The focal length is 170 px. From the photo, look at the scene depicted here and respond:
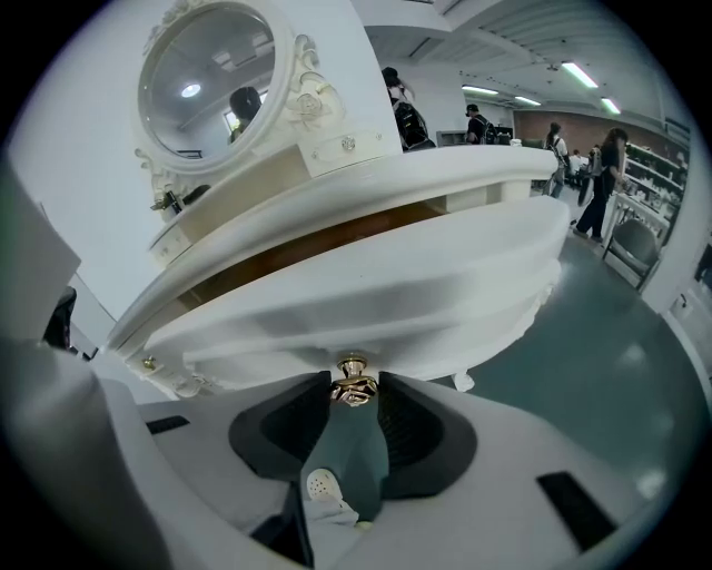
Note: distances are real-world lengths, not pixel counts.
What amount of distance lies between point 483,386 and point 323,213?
0.782 meters

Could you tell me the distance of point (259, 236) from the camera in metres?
0.110

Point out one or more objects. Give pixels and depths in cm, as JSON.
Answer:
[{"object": "little gold knob", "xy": [354, 390], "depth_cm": 9.7}]

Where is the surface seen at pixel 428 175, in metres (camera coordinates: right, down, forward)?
(0.051, -0.077, 0.097)

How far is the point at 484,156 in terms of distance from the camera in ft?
0.305

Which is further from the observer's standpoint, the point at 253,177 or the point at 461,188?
the point at 253,177

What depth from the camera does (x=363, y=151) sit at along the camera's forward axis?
0.860ft

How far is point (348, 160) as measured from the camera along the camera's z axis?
0.269 meters

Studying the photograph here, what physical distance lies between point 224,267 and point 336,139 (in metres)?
0.290

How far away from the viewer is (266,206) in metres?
0.099

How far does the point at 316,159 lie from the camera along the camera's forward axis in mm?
266

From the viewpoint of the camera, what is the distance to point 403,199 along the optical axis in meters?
0.108

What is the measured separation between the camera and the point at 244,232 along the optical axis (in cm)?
10.6

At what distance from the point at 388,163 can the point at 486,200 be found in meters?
0.152

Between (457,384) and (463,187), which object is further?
(457,384)

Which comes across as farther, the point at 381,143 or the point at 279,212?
the point at 381,143

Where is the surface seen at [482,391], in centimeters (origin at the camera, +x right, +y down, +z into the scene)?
(48.7, 39.6, 49.0)

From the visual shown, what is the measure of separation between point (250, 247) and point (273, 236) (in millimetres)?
22
